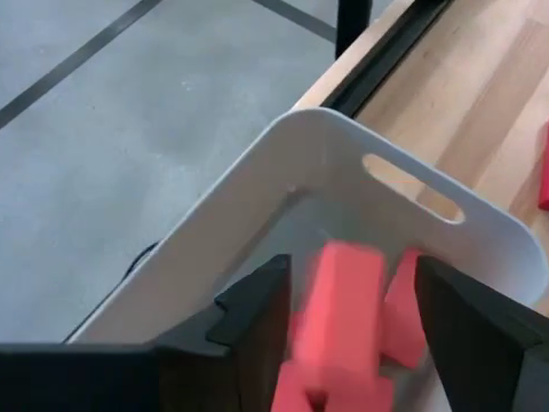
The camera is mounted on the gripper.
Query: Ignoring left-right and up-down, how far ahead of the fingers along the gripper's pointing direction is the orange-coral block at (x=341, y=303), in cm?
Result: Only counting the approach direction, the orange-coral block at (x=341, y=303) is forward of the fingertip plane by 6 centimetres.
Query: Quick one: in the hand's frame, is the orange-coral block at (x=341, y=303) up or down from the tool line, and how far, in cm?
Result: The TCP, moving up or down in the gripper's own frame to center on the orange-coral block at (x=341, y=303), needs to go 5 centimetres down.
